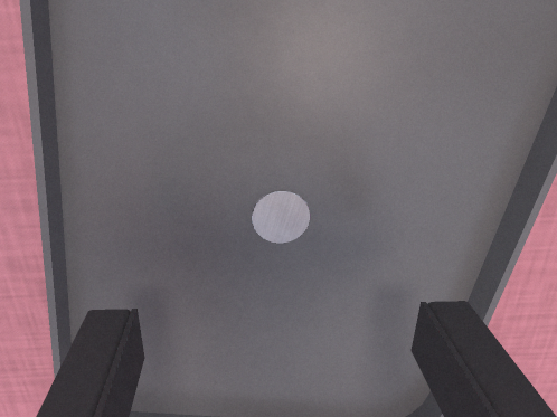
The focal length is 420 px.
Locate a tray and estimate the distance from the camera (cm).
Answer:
(318,103), 14.1 cm

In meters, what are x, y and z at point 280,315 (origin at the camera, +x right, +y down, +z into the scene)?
(0.000, 0.045, 0.179)

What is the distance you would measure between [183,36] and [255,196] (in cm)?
6.0

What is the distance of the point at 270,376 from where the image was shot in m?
0.194

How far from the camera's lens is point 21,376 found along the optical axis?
186 mm

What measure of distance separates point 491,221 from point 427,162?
3.8 cm

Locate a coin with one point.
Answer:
(281, 216)

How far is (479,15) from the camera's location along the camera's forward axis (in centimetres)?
13.4

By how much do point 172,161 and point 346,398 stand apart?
140 millimetres

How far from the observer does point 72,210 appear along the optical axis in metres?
0.150

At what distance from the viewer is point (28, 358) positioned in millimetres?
182

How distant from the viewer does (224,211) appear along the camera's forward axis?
0.511 feet

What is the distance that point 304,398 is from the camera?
202 mm

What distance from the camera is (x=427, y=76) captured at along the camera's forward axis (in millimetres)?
141

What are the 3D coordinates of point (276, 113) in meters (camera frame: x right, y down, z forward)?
(-0.001, -0.032, 0.141)
